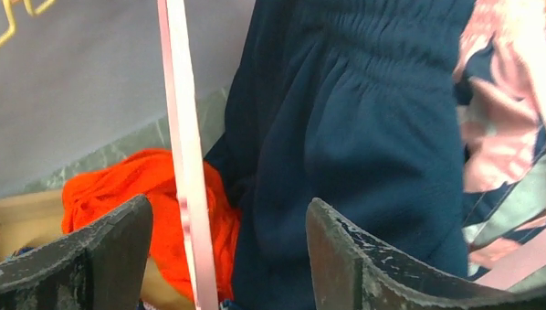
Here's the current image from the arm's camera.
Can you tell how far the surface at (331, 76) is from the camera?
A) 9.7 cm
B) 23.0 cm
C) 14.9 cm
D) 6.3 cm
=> B
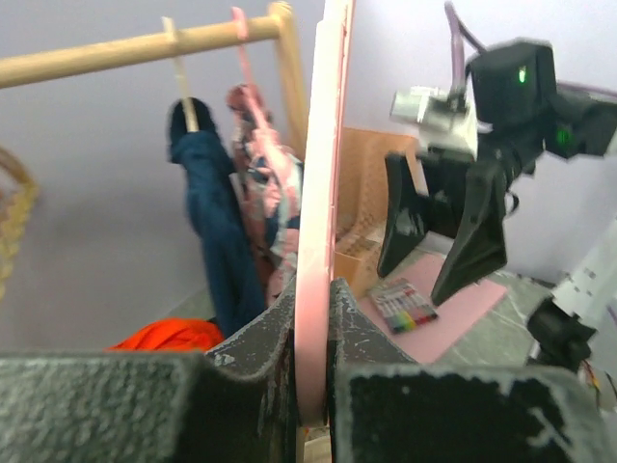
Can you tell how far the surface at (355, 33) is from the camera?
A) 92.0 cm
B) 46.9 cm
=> A
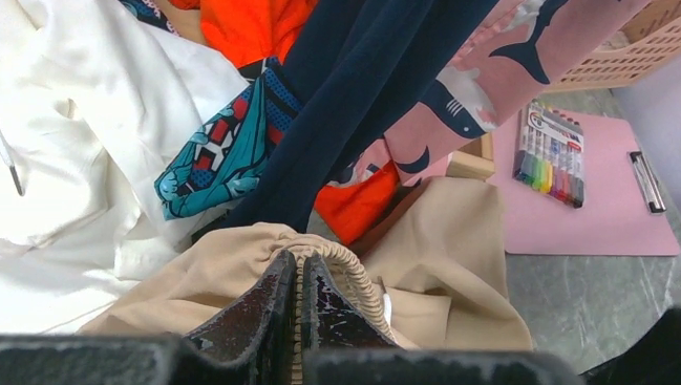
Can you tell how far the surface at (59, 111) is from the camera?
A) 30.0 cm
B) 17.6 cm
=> A
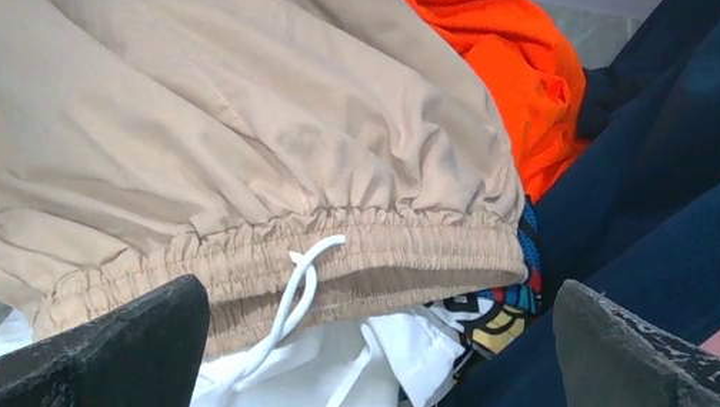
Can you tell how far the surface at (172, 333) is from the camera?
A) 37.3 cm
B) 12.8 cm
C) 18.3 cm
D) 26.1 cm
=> B
